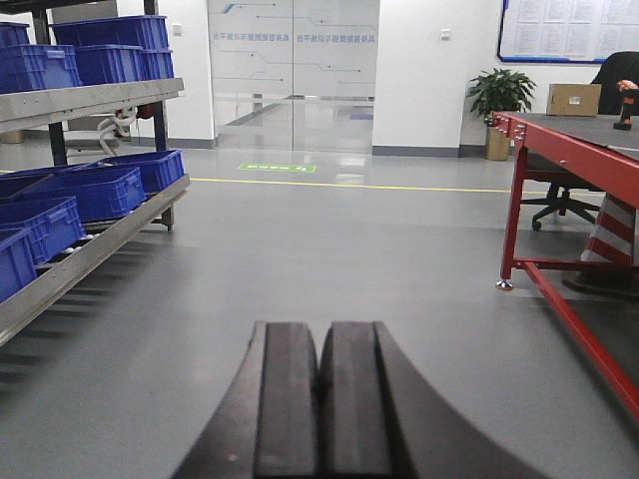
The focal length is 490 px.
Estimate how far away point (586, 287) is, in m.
2.166
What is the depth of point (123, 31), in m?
2.301
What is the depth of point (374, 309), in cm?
207.0
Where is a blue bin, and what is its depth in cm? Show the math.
Position in the image: (16, 263)
Opposite edges: (17, 230), (17, 289)
Span in the image = 289 - 230 = 59 px
Physical span: about 17.3 cm
Distance = focal length * physical span / span in the image = 490 * 17.3 / 59 = 143.7 cm
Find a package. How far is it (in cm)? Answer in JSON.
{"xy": [569, 99], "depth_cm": 237.2}
